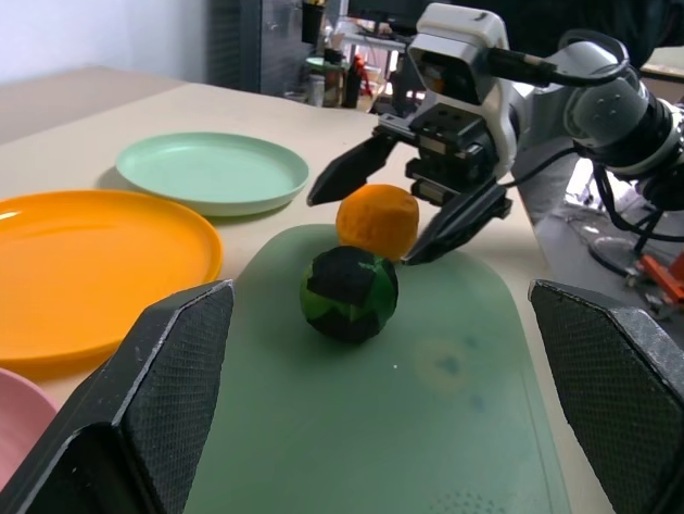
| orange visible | Y |
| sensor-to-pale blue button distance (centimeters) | no pale blue button visible |
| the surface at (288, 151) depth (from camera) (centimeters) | 51.5 |
